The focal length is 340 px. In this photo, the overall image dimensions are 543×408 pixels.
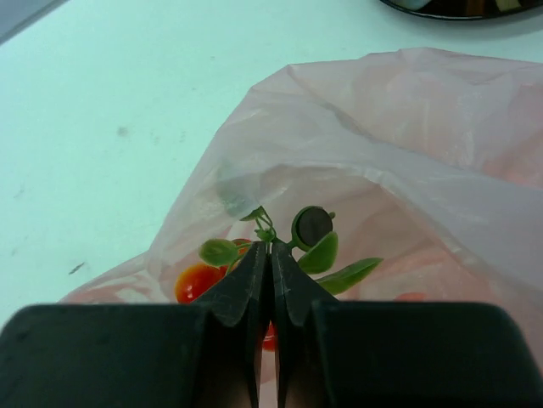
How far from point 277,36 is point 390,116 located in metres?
0.158

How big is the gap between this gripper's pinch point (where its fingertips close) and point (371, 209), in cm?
9.7

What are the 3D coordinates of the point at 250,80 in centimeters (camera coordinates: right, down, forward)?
(-1.8, -12.1, 32.9)

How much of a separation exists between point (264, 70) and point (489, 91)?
19.3cm

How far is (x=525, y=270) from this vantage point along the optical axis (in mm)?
176

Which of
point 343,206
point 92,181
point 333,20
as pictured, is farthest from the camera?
point 92,181

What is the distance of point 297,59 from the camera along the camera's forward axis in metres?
0.312

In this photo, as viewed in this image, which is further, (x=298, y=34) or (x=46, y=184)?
(x=46, y=184)

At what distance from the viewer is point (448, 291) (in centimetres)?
19.1

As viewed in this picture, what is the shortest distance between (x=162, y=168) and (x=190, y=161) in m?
0.038

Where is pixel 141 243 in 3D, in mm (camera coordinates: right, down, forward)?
(-134, 43, 350)

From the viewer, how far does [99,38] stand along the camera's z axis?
0.460 meters

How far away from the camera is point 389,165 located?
0.705 feet

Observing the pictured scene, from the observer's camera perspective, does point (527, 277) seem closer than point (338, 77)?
Yes

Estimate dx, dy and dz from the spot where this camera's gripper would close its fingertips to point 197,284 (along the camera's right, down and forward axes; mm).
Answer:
(-33, 17, 5)

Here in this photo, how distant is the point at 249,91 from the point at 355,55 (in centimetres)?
10.0

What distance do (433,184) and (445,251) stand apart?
41 millimetres

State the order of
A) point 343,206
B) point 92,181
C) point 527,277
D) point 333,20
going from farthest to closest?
point 92,181, point 333,20, point 343,206, point 527,277

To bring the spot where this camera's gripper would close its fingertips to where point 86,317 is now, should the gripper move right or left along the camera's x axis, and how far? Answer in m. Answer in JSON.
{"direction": "left", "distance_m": 0.018}

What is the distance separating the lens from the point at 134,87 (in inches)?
16.12

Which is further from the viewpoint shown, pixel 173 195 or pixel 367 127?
pixel 173 195

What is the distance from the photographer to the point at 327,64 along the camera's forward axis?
28.4cm

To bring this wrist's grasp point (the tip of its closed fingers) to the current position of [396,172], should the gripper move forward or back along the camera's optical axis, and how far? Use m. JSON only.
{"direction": "forward", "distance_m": 0.061}

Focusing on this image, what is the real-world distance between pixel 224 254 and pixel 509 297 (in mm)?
158

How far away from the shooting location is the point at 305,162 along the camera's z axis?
0.233 meters

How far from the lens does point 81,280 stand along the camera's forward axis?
1.245ft

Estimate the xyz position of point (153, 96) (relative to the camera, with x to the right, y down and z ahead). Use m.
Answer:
(-0.135, -0.124, 0.390)
